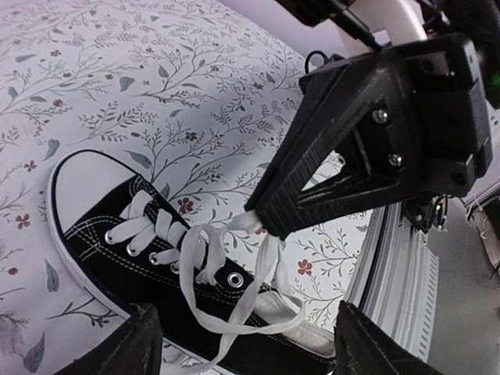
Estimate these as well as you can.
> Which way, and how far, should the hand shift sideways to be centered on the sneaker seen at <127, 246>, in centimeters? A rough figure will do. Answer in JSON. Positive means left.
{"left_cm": 8}
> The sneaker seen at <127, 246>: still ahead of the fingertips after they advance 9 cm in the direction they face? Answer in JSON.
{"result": false}
